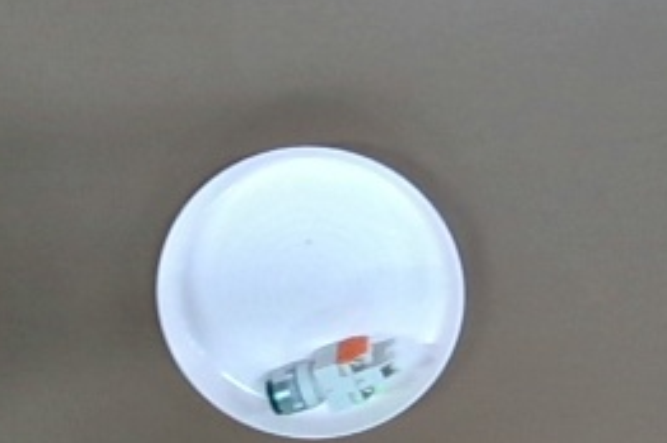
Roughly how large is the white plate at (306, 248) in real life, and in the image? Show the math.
Real size ≈ 18.5 cm
Edge pixels: (159, 292), (464, 292)
Size in the image = 464 - 159 = 305 px
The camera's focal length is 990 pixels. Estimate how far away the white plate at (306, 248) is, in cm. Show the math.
Distance from the camera = focal length · real size / size in the image = 990 · 18.5 / 305 = 60.0 cm
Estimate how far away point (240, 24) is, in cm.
57.4
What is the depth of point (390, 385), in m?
0.599
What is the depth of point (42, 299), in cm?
61.5
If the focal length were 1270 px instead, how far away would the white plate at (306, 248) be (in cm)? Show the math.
Distance from the camera = focal length · real size / size in the image = 1270 · 18.5 / 305 = 77.0 cm
